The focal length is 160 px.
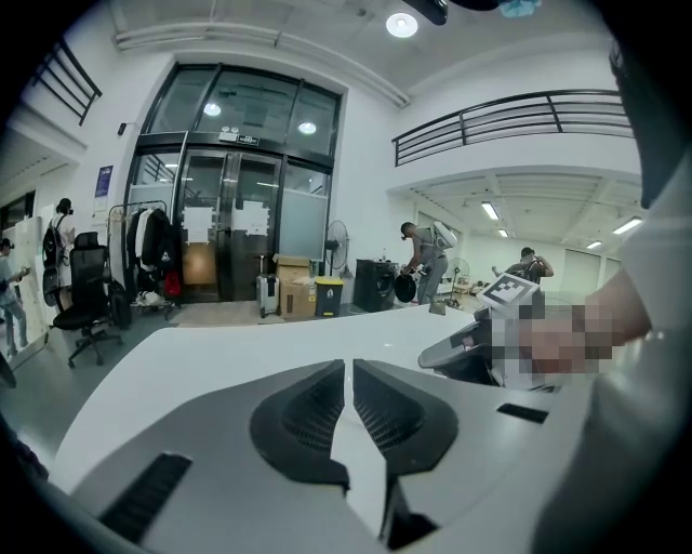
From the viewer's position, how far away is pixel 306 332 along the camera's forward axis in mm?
441

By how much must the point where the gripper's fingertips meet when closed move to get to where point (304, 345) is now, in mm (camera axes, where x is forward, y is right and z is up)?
(270, -105, -111)

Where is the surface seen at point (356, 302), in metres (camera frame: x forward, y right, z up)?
(2.976, 0.224, -0.433)

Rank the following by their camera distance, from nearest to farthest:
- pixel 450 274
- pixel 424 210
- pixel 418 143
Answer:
1. pixel 418 143
2. pixel 424 210
3. pixel 450 274

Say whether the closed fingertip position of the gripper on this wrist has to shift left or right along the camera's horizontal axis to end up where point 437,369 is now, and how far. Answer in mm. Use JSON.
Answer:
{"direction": "right", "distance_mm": 129}

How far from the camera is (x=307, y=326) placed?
47.8 centimetres

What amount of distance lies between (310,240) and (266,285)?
132.9 centimetres

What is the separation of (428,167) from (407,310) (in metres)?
2.90

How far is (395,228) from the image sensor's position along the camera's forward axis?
11.452 ft

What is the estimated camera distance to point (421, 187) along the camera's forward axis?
3.20 metres

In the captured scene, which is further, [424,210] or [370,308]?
[424,210]

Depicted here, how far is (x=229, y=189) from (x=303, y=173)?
1.29 meters

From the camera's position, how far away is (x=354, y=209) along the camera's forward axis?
9.510 ft

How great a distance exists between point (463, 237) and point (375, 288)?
4853 millimetres

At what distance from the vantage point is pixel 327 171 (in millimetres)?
2825

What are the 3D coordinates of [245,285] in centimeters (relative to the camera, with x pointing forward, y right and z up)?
(249.3, -163.4, -10.4)

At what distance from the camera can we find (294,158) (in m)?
2.43

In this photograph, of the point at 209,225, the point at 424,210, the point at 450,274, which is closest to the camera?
the point at 209,225

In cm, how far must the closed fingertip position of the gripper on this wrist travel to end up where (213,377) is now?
30.0

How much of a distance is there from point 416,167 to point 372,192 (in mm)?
971

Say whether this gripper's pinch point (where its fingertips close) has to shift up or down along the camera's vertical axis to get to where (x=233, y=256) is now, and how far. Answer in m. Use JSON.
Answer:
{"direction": "up", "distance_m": 0.402}

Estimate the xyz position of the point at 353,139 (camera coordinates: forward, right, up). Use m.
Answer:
(2.577, 0.173, 2.690)

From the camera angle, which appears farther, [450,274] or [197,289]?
[450,274]

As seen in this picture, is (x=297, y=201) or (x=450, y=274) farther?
(x=450, y=274)

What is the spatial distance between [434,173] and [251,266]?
3421mm

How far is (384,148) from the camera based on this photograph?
293.4 centimetres

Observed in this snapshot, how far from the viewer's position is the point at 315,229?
296.2cm
